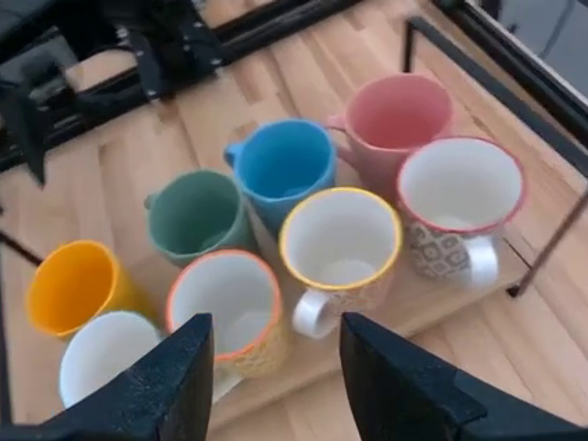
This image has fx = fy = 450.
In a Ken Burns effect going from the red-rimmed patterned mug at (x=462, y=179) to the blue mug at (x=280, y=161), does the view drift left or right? left
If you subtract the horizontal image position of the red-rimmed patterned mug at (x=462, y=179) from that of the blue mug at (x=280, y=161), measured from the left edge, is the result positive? no
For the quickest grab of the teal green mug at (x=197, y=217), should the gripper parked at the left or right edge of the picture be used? left
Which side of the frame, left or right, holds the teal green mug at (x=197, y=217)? left
